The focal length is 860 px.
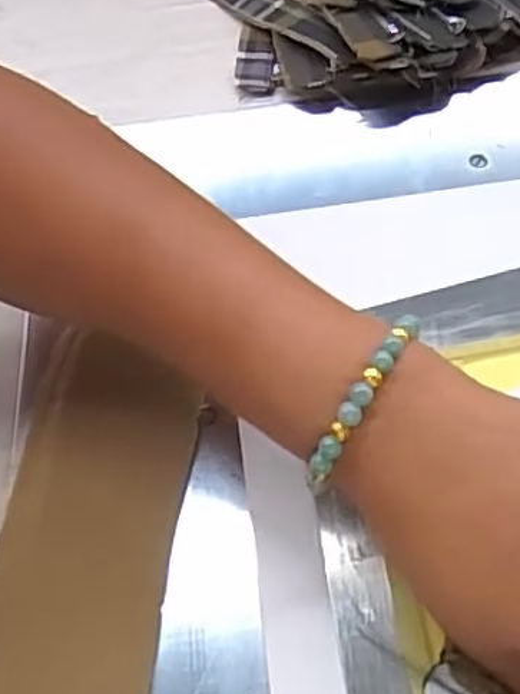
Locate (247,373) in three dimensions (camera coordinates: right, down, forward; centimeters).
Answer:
(-0.4, 0.8, 29.0)

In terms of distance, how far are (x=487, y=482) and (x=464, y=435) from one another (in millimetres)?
16

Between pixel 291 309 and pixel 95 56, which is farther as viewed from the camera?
pixel 95 56

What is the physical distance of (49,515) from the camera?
0.351m

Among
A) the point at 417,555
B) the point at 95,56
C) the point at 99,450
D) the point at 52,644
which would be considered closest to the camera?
the point at 417,555

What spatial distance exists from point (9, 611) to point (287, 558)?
0.101m

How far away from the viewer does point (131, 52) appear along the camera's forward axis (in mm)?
523

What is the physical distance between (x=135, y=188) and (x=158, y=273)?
3.7 cm

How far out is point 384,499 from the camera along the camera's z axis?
0.278 meters

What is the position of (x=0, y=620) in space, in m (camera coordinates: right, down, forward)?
(-0.091, 0.095, 0.330)

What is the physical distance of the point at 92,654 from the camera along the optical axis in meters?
0.322

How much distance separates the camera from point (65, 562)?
0.340 meters

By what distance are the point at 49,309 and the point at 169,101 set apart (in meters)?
0.206

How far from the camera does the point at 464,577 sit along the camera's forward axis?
0.264 meters

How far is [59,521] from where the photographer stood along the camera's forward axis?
0.349 m

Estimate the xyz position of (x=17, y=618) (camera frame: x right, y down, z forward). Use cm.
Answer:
(-8.5, 9.5, 33.1)

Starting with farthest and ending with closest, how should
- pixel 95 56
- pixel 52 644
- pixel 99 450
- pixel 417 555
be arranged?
pixel 95 56 → pixel 99 450 → pixel 52 644 → pixel 417 555

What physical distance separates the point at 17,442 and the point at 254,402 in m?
0.120

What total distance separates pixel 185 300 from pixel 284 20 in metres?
0.262

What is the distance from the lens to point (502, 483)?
26.3 centimetres

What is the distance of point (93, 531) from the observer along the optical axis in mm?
346

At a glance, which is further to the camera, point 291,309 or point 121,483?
point 121,483

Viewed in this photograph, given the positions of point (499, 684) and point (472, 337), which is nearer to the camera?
point (499, 684)
